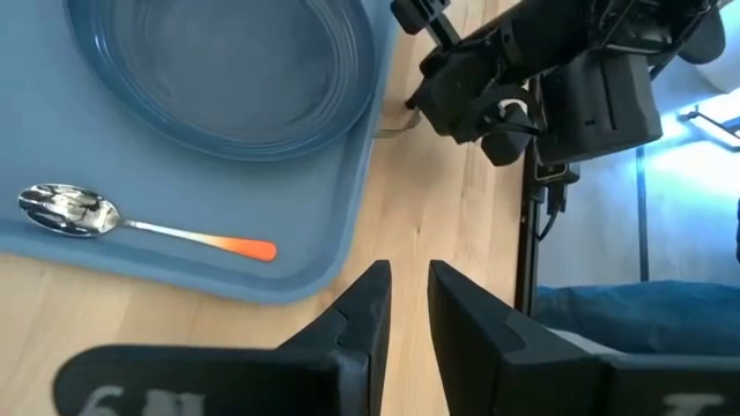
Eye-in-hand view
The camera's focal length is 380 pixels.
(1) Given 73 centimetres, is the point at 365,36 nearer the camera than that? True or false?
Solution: True
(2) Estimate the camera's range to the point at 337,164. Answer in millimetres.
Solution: Looks like 364 millimetres.
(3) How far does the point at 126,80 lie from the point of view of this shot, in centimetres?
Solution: 28.0 centimetres, roughly.
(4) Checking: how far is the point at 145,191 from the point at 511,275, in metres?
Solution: That's roughly 0.384 metres.
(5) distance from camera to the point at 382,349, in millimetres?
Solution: 77 millimetres from the camera.
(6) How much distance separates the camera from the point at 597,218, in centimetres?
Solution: 189.3 centimetres or so.
